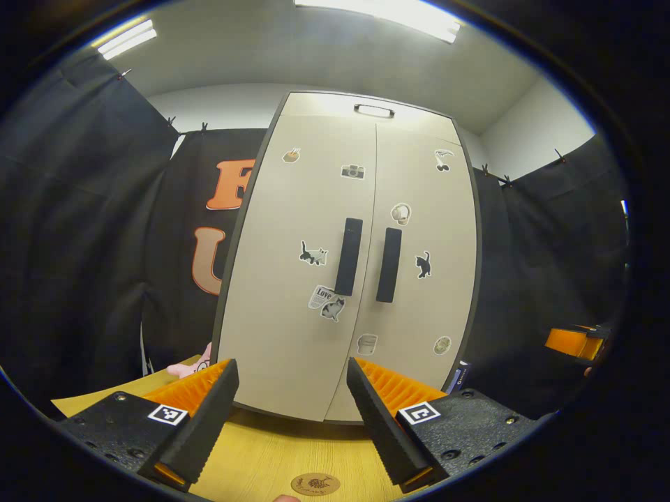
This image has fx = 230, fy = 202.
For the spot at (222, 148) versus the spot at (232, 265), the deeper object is the spot at (222, 148).
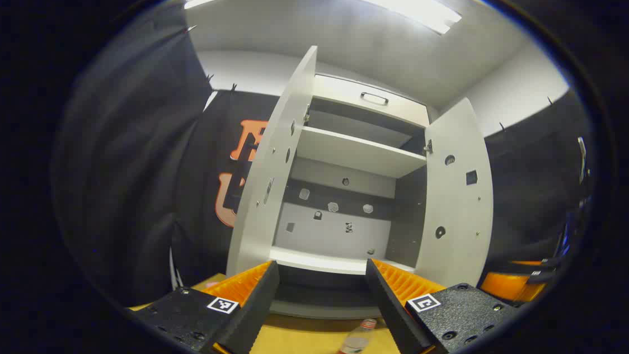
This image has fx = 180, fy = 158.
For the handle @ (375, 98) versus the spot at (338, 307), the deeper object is the handle @ (375, 98).
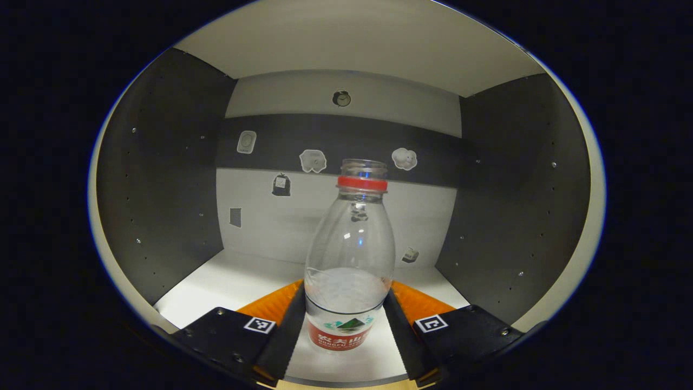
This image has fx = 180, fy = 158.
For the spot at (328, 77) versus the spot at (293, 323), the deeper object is the spot at (328, 77).
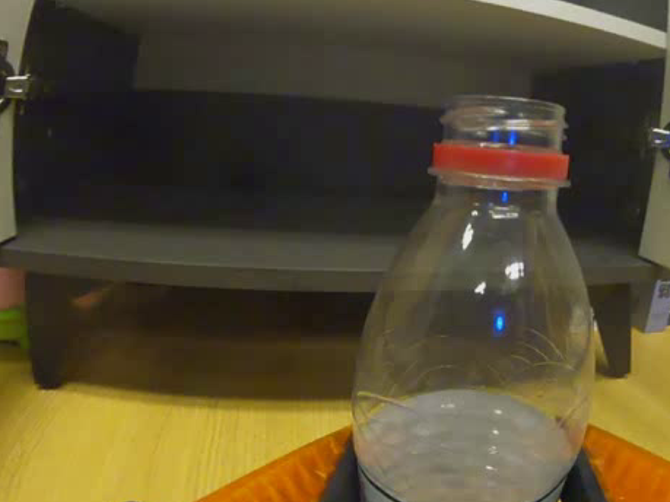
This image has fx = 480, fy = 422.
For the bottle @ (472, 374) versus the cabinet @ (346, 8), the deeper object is the cabinet.
